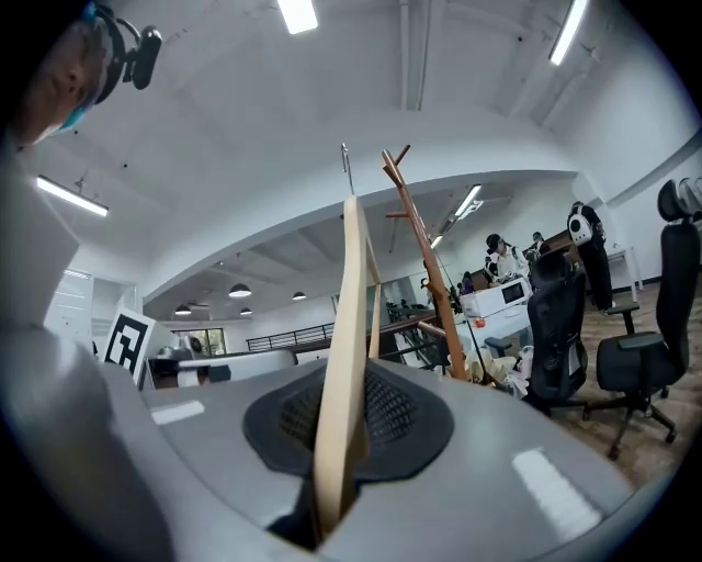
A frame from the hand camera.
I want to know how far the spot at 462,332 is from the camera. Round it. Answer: 125 cm.
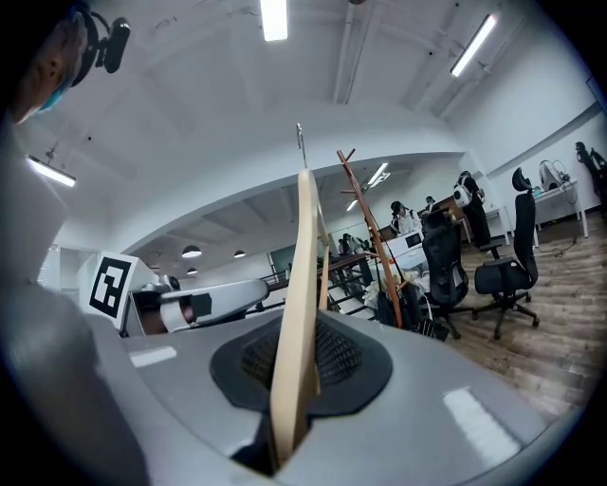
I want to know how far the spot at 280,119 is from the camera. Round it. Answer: 175 cm.
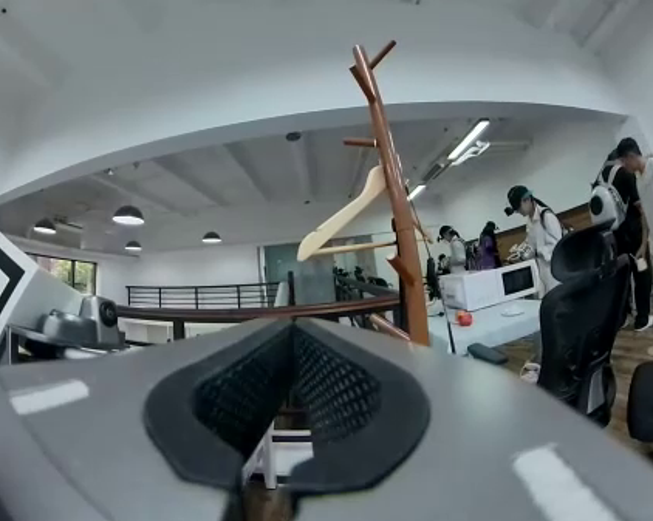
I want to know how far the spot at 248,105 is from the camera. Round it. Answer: 122 cm.
